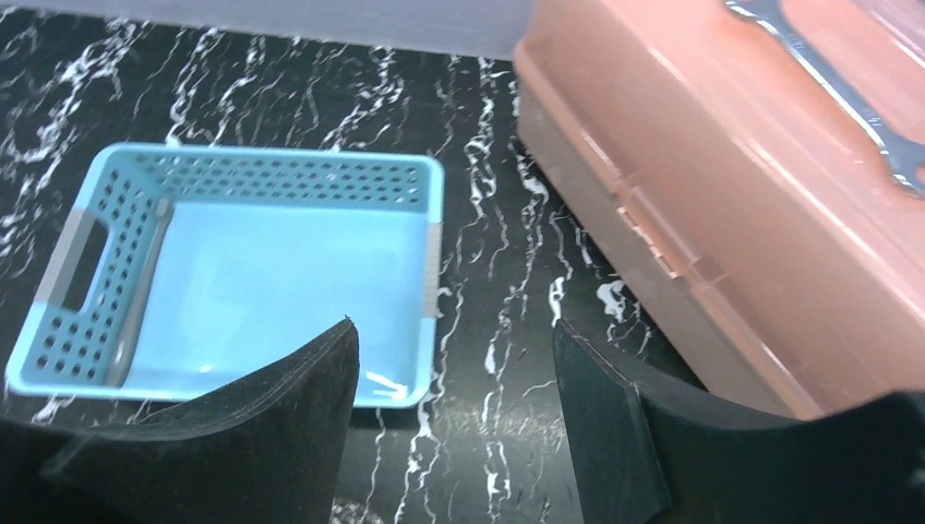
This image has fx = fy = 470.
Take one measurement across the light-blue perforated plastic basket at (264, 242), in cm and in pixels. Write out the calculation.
Real size ≈ 29.7 cm
Opposite edges: (48, 268), (438, 283)
Size in the image = √((438 - 48)² + (283 - 268)²) = 390 px
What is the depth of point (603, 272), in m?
0.46
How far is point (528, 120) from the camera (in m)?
0.46
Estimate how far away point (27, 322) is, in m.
0.34
